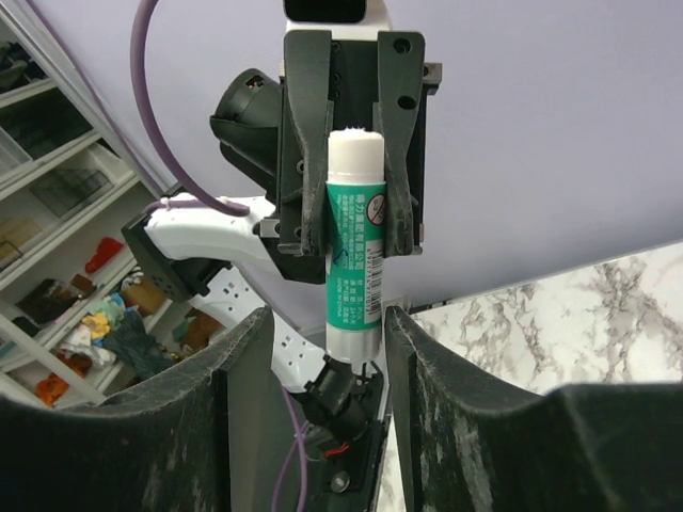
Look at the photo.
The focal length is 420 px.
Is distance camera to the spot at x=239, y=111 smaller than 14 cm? No
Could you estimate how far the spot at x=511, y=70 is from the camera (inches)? 22.3 in
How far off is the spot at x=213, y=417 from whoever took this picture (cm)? 8.8 cm
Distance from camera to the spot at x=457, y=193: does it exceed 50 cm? Yes
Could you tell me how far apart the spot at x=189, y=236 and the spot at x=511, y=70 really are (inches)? 18.6 in
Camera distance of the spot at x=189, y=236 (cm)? 42.4 cm
